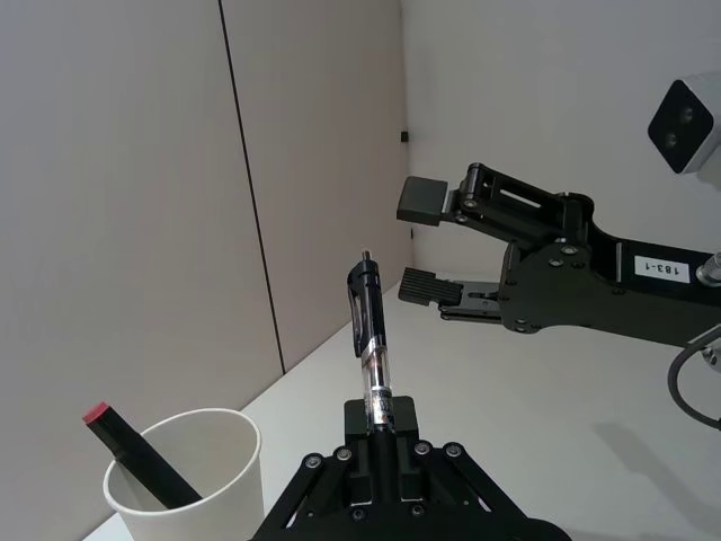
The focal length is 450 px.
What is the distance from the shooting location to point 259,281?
0.516 meters

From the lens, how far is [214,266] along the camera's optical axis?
45.7 cm

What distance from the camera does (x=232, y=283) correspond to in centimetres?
48.1

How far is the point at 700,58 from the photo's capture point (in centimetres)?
56.6

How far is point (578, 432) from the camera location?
1.406 ft

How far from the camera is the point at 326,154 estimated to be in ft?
1.969

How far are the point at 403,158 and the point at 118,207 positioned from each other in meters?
0.534

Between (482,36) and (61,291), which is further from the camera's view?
(482,36)

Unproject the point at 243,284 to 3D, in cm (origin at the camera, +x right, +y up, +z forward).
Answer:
(-13.3, -2.3, 49.5)

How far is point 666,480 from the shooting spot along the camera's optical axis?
1.204ft

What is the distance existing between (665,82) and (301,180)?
0.505m

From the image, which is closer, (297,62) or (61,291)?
(61,291)

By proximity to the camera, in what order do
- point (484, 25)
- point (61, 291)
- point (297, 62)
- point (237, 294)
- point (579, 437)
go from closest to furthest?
point (61, 291), point (579, 437), point (237, 294), point (297, 62), point (484, 25)

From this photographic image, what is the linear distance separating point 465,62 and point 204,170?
473mm

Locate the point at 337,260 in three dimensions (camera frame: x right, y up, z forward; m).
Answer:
(-0.038, 0.005, 0.651)

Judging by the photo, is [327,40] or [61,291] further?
[327,40]

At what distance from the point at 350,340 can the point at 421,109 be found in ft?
1.351

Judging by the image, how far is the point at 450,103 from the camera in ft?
2.410

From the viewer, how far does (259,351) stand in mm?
526

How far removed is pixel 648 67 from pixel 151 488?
73.2cm

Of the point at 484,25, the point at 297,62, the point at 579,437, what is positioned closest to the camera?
the point at 579,437

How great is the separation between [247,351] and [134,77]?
0.298 m

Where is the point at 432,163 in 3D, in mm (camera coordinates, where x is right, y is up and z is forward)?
(122, 178, 787)
